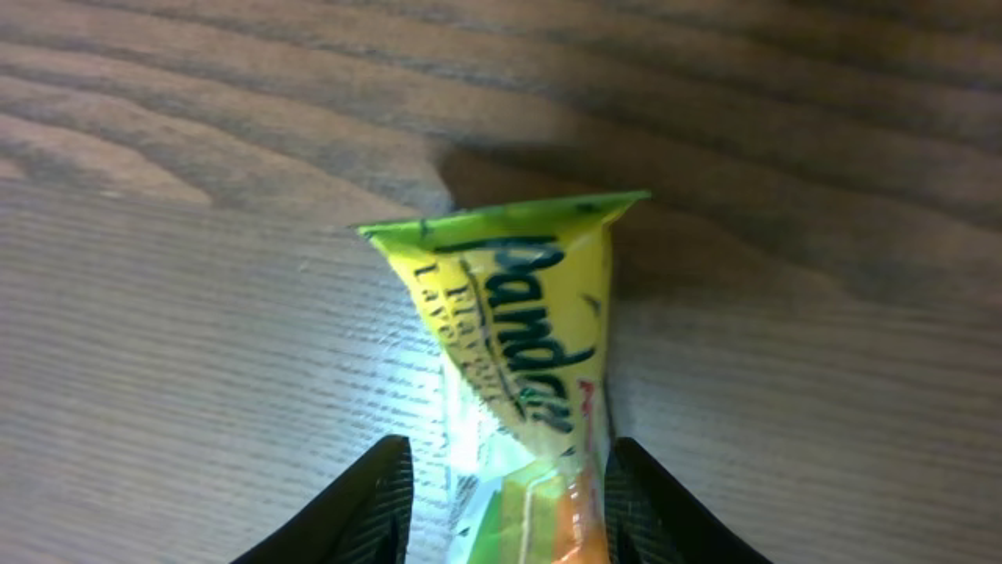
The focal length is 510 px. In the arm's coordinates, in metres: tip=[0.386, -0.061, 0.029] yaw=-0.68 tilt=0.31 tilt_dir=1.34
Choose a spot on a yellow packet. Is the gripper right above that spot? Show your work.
Yellow packet: pixel (503, 267)
Spot straight below the gripper: (504, 447)
Error right in the picture ≈ 0.000 m
Error up in the picture ≈ 0.038 m
Picture right, in the arm's axes = (cos(yaw), sin(yaw)) = (cos(-0.68), sin(-0.68)) = (0.778, -0.629)
Picture up, in the arm's axes = (-sin(yaw), cos(yaw)) = (0.629, 0.778)
Move = error right * picture right + error up * picture up = 0.000 * (0.778, -0.629) + 0.038 * (0.629, 0.778) = (0.024, 0.030) m
New position = tip + move = (0.386, -0.061) + (0.024, 0.030) = (0.410, -0.031) m
Length of the move = sqrt(0.024^2 + 0.030^2) = 0.038 m
Lined up (within 0.02 m)? 0.038 >= 0.02, so no
